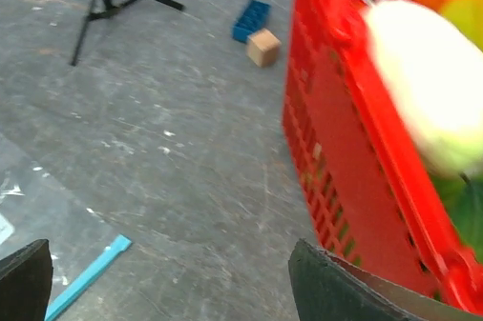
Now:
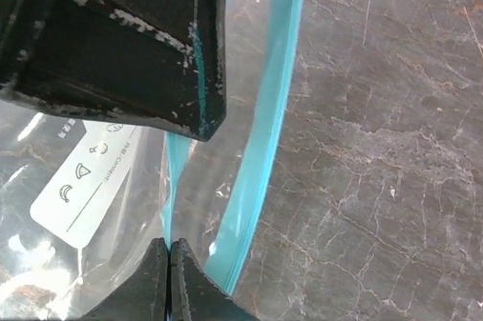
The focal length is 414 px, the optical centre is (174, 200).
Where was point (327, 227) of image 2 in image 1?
[127, 296]
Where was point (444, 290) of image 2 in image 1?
out of view
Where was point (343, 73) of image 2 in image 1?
[168, 203]
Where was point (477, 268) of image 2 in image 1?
out of view
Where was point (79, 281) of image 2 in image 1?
out of view
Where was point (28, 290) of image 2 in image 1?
out of view
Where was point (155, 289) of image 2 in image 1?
on the gripper
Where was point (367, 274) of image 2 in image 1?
out of view
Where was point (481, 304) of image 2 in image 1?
out of view
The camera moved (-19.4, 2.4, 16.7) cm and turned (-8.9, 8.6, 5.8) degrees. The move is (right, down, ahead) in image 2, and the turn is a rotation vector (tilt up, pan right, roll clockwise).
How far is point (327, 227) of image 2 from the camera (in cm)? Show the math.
Same point in image 1: (127, 296)
Lens distortion: small
With the camera's turn undone = (127, 296) rotated by (8.9, -8.6, -5.8) degrees = (71, 239)
Parallax in x = 71 − 327 = -256 px
Pixels from centre = 71 − 174 = -103 px
Depth = (focal length × move right − pixels from centre × move ahead) ÷ parallax = (414 × (-19.4) − (-103) × 16.7) ÷ (-256) = (-8031.6 − (-1720.1)) ÷ (-256) = -6311.5 ÷ (-256) = 24.7 cm
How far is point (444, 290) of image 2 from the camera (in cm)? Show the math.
Same point in image 1: out of view, so can't triangulate
Depth ≈ 23.8 cm
